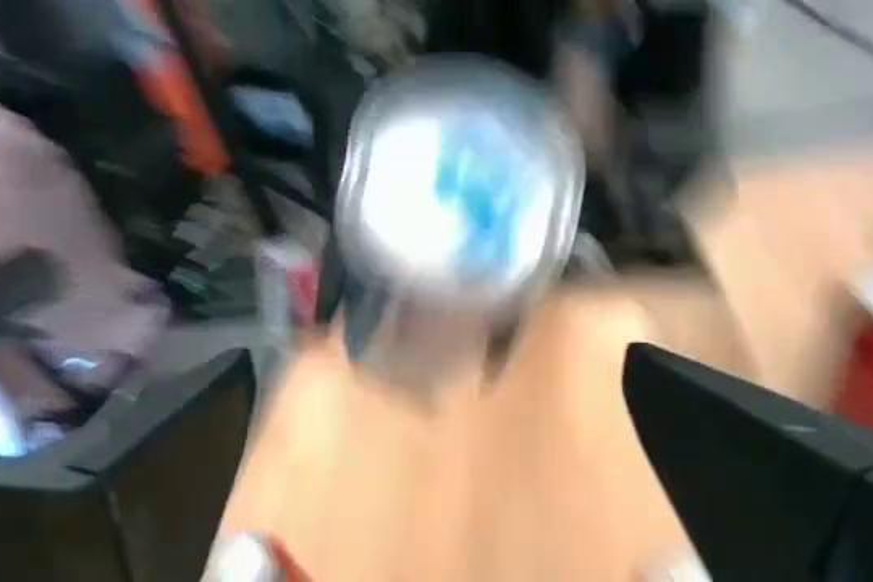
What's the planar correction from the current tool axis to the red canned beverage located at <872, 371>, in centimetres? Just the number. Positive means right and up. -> 23.0, -7.3
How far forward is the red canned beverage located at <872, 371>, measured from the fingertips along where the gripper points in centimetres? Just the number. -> 13.6
